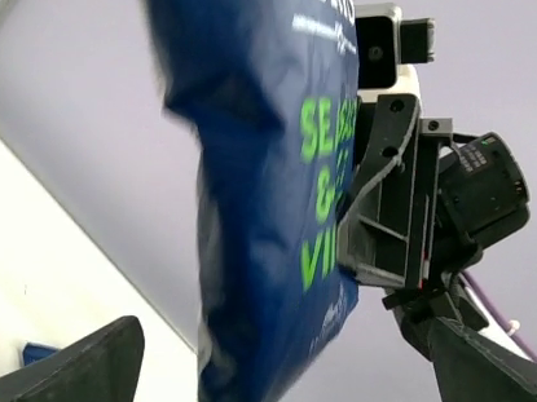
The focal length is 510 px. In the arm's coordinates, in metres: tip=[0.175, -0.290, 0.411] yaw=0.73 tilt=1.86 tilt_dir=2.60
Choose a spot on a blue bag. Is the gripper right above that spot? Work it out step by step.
Blue bag: at (255, 38)
Going straight down, the gripper lands at: (289, 333)
Error right in the picture ≈ -0.062 m
Error up in the picture ≈ -0.013 m, after correcting for the viewing angle (in raw pixels, the point is above the landing spot)
Picture right, in the arm's axes = (cos(yaw), sin(yaw)) = (cos(0.73), sin(0.73)) = (0.745, 0.667)
Picture up, in the arm's axes = (-sin(yaw), cos(yaw)) = (-0.667, 0.745)
Move = error right · picture right + error up · picture up = -0.062 · (0.745, 0.667) + (-0.013) · (-0.667, 0.745) = (-0.038, -0.051) m
Goal = tip + move = (0.175, -0.290) + (-0.038, -0.051) = (0.137, -0.341) m
Distance to move = √((-0.038)² + (-0.051)²) = 0.064 m
Lined up (within 0.02 m)? 0.064 ≥ 0.02, so no
